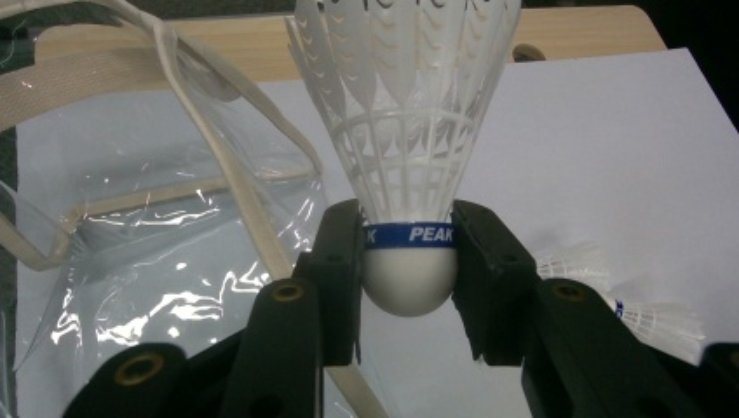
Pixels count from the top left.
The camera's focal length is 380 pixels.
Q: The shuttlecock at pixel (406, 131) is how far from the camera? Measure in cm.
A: Around 8.5 cm.
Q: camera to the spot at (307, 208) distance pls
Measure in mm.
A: Maybe 342 mm.
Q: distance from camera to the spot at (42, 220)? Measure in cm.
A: It's roughly 24.8 cm from the lens.
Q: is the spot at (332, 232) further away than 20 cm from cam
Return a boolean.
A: False
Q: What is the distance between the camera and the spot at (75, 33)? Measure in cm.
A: Around 36.9 cm.
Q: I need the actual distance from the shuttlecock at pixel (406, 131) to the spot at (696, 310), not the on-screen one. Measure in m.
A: Straight line: 0.476 m.
